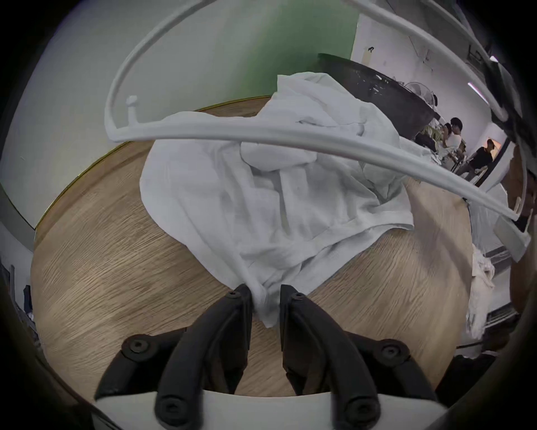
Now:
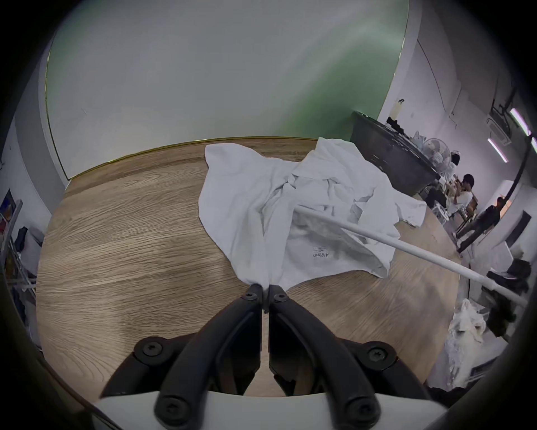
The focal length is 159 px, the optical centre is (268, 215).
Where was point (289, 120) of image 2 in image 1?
[240, 78]
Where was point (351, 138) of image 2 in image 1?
hidden
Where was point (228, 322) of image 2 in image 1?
on the gripper
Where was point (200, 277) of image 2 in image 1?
[149, 319]
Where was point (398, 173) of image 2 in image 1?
[389, 115]
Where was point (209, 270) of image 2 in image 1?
[155, 307]
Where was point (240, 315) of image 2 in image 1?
on the gripper
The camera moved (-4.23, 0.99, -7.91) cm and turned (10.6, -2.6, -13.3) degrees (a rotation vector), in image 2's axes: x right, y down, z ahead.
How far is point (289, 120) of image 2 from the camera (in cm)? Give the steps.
In image 1: (240, 78)
Lens distortion: too large to triangulate
Depth ≈ 41.3 cm
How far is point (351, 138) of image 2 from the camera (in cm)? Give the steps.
In image 1: hidden, so can't triangulate
Depth ≈ 43.9 cm
